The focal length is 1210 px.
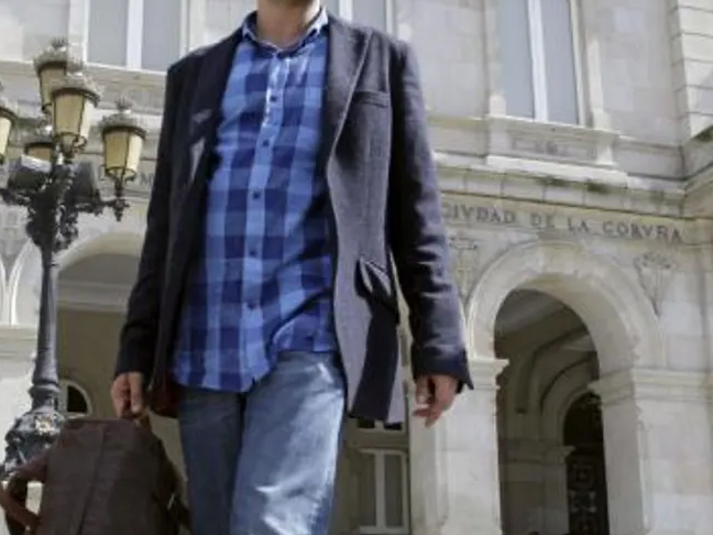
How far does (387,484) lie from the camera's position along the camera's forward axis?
65.9 feet

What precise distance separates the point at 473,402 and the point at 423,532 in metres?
1.72

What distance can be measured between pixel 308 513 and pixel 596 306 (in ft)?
46.5

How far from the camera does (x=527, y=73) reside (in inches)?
684

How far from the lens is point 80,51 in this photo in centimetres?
1484

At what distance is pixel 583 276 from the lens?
16.2 meters

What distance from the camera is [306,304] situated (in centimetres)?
279

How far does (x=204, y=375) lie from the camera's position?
2.77m

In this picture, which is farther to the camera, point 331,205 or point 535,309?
point 535,309

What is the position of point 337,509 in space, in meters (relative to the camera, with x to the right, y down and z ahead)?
(-0.34, 4.02, 20.01)

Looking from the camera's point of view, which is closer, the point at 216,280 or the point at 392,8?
the point at 216,280

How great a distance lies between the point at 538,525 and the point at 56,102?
1331cm

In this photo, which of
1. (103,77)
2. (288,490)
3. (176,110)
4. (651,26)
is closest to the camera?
(288,490)

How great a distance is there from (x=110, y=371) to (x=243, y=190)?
675 inches

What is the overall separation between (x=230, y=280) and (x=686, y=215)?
1471cm

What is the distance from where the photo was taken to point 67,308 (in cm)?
1869

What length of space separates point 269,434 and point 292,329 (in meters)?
0.25

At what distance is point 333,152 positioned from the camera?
2898 millimetres

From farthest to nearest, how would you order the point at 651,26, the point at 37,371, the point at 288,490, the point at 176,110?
the point at 651,26 → the point at 37,371 → the point at 176,110 → the point at 288,490

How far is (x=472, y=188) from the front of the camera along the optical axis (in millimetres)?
15706

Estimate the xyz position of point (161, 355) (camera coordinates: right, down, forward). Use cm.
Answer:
(-46, 21, 282)

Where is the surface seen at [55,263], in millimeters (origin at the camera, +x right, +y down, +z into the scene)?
(-2622, -34, 10319)

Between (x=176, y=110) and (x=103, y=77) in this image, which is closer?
(x=176, y=110)
